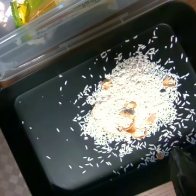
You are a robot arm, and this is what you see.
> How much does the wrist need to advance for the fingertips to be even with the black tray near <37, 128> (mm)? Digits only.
147
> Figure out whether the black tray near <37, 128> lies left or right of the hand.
left
